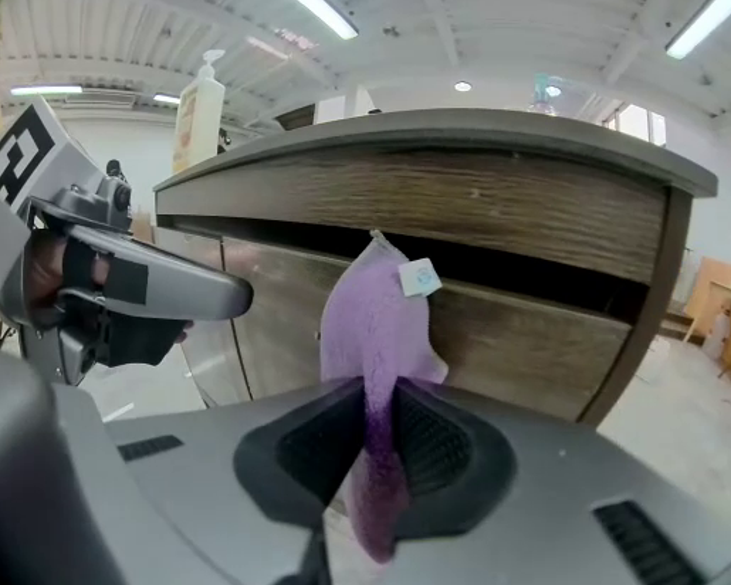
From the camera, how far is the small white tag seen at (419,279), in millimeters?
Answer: 111 mm
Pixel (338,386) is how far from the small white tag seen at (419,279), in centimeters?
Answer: 6.7 cm
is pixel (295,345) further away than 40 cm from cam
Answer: No
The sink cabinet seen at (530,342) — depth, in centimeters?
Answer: 9.9 cm
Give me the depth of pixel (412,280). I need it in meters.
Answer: 0.111 m
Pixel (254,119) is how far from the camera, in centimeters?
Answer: 363.9 cm
